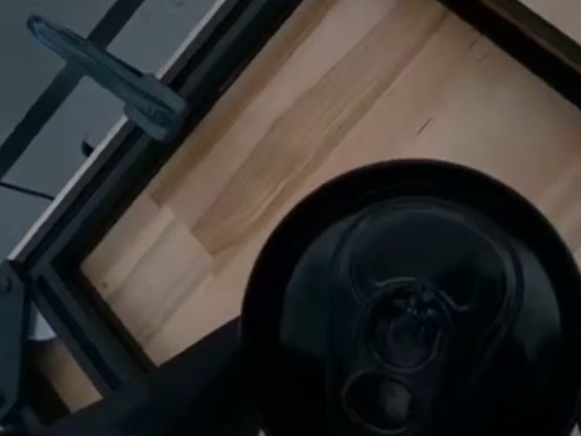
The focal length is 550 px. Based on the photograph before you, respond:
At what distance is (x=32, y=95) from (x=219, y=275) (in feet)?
4.993

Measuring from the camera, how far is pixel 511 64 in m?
0.236

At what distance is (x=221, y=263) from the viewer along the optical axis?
283mm

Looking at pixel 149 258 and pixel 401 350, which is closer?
pixel 401 350

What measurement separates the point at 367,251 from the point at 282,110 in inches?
7.99

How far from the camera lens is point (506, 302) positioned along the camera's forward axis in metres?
0.083

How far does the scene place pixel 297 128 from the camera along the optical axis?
277 mm

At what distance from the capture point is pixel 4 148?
64.04 inches

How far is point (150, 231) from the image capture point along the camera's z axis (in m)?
0.304

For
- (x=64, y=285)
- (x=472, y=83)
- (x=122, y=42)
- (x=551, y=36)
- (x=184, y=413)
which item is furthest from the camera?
(x=122, y=42)

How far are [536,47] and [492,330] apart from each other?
0.167m

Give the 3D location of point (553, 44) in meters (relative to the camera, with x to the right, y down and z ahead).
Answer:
(0.098, -0.066, 0.195)

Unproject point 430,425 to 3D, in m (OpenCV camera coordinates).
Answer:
(0.022, 0.033, 0.084)

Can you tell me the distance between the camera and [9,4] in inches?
67.00

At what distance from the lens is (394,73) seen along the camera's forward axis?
26.0 centimetres

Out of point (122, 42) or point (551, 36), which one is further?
point (122, 42)

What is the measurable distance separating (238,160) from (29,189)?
143.2 cm

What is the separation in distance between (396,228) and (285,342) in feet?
0.088

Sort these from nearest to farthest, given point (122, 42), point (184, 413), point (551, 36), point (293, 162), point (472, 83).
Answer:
point (184, 413) → point (551, 36) → point (472, 83) → point (293, 162) → point (122, 42)

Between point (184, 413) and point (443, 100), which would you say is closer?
point (184, 413)

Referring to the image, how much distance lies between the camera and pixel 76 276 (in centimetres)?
31.1

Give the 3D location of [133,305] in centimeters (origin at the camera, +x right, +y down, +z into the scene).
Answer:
(-8.1, 4.7, 30.3)

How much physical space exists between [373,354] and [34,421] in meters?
0.260
